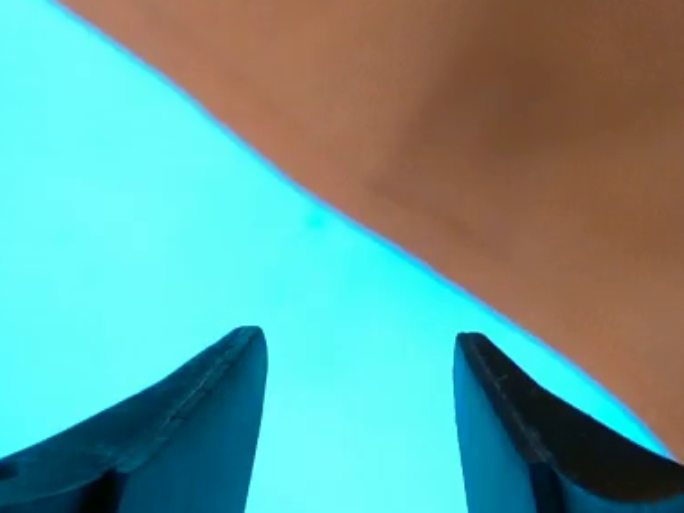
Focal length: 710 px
**Question:** left or right for the orange cloth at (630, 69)
Tell me briefly.
**Answer:** The answer is right.

**Question:** Still short of the orange cloth after the jaws advance 0.03 m straight ahead?
**Answer:** Yep.

